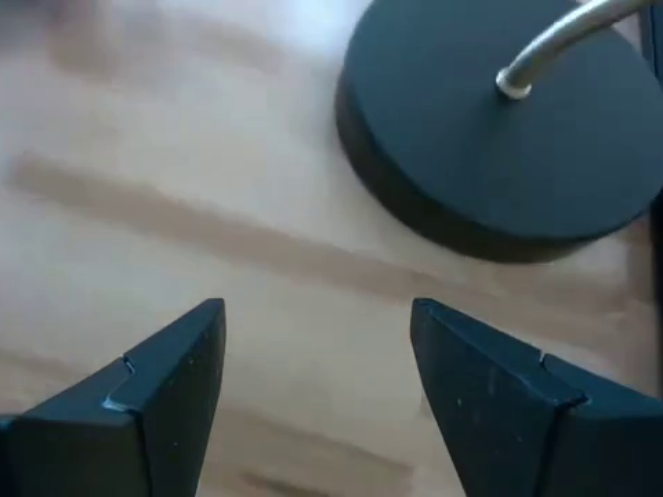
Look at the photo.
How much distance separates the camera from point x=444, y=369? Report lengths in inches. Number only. 3.6
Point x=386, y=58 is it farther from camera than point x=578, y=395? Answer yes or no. Yes
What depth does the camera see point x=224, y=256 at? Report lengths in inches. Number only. 7.0
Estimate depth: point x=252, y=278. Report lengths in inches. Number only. 7.0
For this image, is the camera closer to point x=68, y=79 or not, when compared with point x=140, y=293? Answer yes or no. No
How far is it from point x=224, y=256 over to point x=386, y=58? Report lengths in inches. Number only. 4.4
